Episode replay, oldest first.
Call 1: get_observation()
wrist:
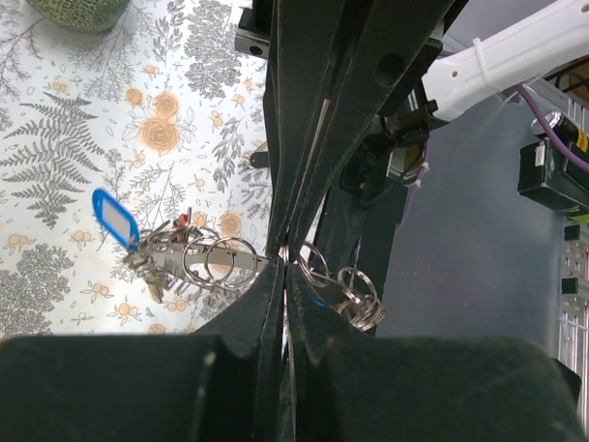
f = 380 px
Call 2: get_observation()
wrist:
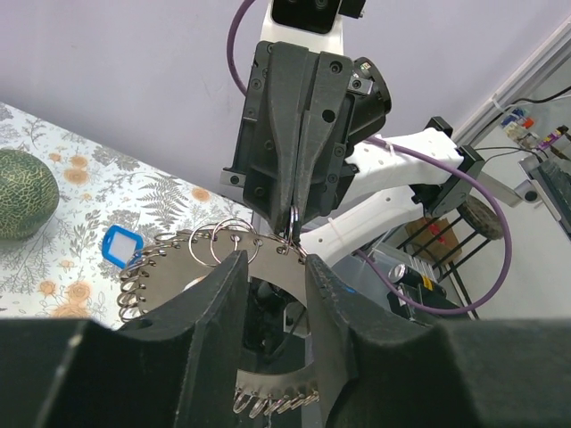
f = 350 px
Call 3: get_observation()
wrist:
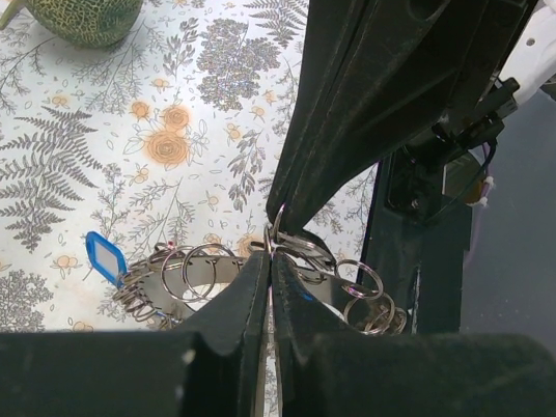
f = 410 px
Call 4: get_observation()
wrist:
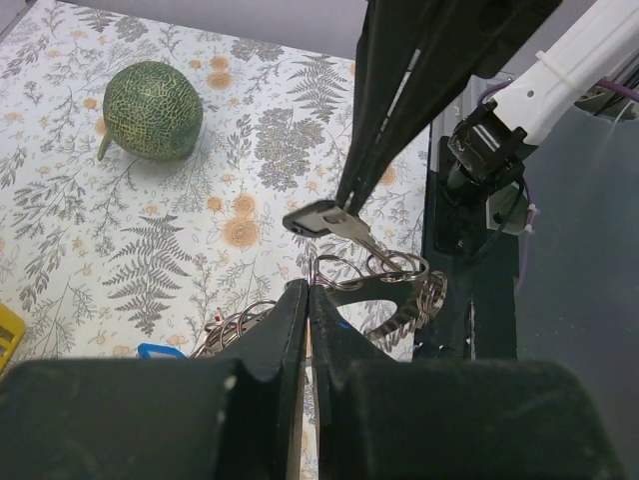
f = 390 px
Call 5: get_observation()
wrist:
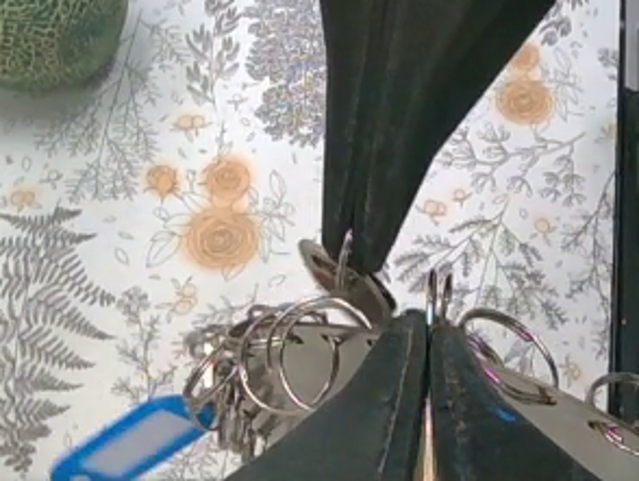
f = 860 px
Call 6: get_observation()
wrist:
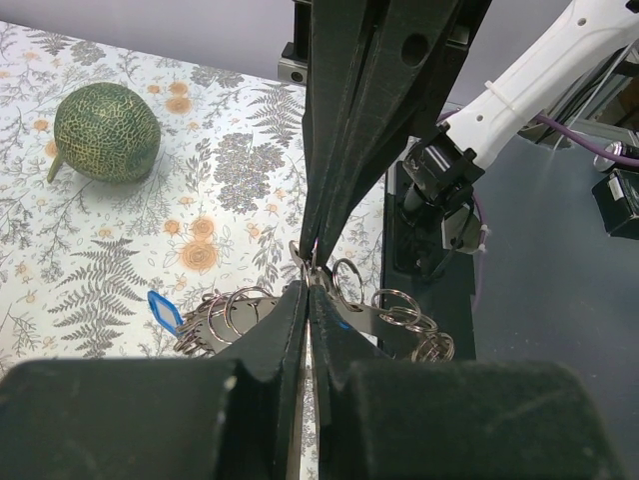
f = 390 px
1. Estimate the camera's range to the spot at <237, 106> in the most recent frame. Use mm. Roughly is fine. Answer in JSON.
{"result_mm": 645}
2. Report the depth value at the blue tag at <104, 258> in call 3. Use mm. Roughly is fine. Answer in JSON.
{"result_mm": 359}
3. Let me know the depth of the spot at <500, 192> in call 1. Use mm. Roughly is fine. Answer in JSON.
{"result_mm": 692}
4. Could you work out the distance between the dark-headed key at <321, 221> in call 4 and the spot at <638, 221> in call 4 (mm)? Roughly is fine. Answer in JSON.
{"result_mm": 618}
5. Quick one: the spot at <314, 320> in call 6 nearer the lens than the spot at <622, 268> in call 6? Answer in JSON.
{"result": true}
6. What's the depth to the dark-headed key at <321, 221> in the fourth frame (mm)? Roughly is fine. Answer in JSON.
{"result_mm": 176}
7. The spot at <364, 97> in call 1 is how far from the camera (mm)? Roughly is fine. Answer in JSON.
{"result_mm": 118}
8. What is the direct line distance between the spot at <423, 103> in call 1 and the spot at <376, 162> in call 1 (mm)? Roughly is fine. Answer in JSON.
{"result_mm": 140}
